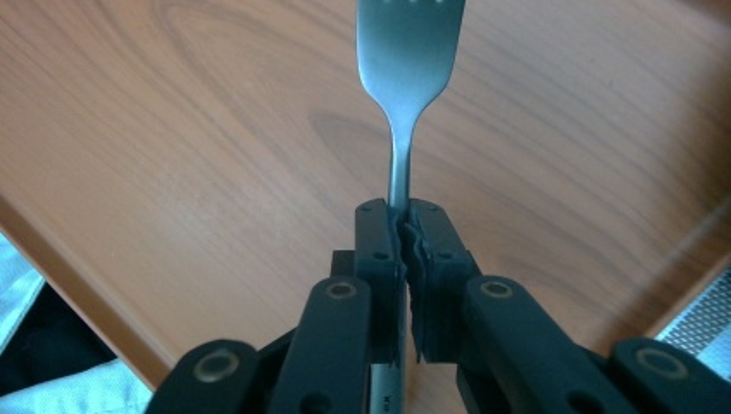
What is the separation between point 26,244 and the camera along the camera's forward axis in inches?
7.84

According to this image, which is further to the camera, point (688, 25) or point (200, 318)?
point (200, 318)

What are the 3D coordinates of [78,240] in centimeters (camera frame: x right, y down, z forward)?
(-15.4, 1.8, 20.1)

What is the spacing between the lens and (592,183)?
5.52 inches

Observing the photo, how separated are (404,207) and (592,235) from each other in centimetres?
8.4

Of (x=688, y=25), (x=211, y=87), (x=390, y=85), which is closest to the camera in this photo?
(x=390, y=85)

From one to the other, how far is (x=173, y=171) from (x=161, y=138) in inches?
0.70

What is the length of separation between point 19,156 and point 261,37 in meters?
0.158

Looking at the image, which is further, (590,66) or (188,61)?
(188,61)

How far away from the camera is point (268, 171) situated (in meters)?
0.173

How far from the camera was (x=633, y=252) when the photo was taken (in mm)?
138

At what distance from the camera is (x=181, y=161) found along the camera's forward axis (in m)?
0.184

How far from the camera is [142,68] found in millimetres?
187

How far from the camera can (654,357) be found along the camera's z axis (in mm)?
55

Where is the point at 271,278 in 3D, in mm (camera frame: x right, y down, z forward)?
(-43, 33, 174)

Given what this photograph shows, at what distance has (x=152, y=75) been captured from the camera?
186 mm

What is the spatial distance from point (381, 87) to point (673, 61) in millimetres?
114
